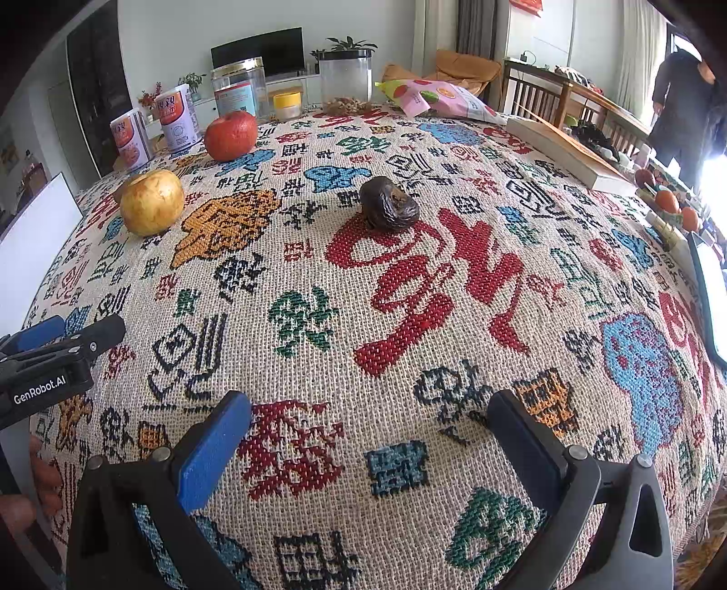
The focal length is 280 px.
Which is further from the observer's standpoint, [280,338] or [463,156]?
[463,156]

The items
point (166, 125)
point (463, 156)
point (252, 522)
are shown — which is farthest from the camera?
point (166, 125)

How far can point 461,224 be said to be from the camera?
0.587 feet

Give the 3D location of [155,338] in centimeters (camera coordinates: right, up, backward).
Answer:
(-12.1, -1.5, -12.6)

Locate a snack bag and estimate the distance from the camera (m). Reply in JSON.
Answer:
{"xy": [436, 98], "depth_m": 0.318}

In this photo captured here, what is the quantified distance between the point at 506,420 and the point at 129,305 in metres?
0.224

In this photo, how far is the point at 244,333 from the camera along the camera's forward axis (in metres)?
0.128

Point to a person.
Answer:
(686, 105)

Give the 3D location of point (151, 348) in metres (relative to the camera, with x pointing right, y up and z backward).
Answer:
(-0.121, -0.021, -0.122)

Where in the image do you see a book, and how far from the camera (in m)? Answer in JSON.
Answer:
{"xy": [568, 154], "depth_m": 0.255}

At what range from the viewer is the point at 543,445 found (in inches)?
2.53

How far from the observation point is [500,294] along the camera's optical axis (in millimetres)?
142

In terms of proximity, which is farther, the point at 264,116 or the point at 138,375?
the point at 264,116

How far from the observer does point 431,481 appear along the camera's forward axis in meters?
0.090

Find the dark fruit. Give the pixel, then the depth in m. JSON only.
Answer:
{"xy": [389, 204], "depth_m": 0.155}

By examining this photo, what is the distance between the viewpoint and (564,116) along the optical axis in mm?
1068

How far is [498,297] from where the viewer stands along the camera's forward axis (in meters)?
0.141

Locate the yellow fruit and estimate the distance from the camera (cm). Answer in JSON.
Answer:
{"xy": [152, 202], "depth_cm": 15.8}

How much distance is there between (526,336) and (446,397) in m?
0.055

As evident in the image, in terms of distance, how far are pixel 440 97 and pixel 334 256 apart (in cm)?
35.7

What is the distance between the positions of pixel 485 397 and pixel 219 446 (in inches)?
4.14

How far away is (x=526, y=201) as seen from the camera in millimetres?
203
